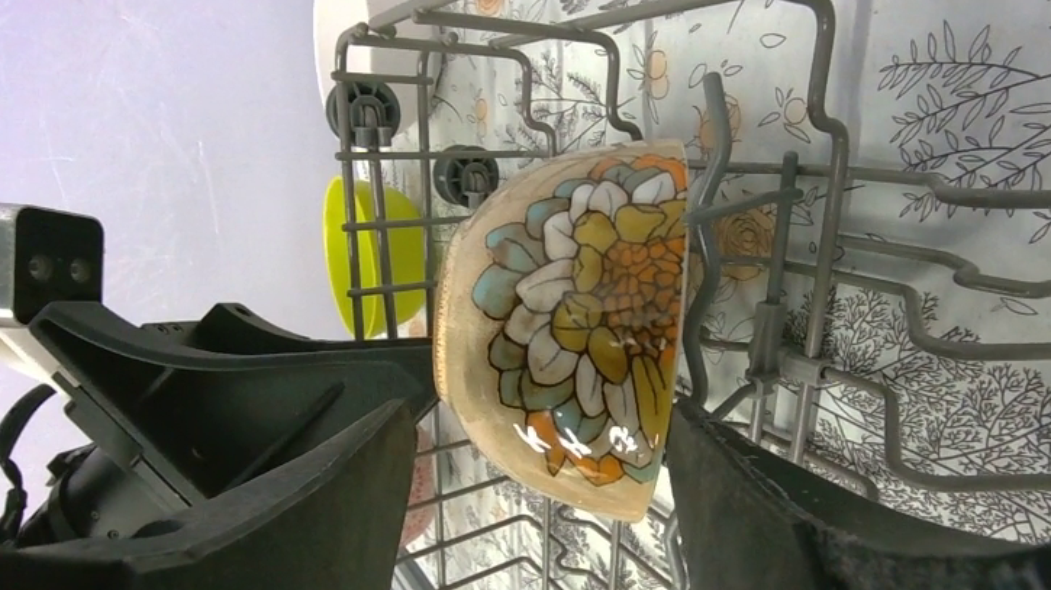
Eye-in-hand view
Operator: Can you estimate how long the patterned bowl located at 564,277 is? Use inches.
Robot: 3.5 inches
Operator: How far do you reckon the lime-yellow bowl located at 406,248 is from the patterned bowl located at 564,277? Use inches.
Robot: 10.8 inches
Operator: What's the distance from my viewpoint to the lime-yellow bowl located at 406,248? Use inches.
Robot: 15.7 inches
